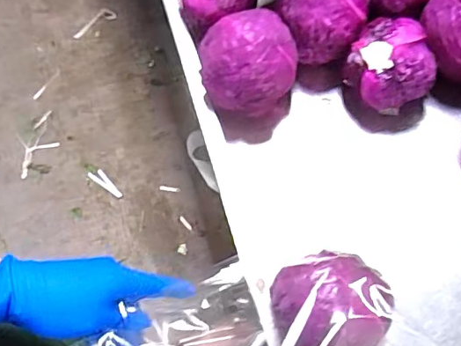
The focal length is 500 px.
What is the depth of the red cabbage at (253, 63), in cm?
58.2
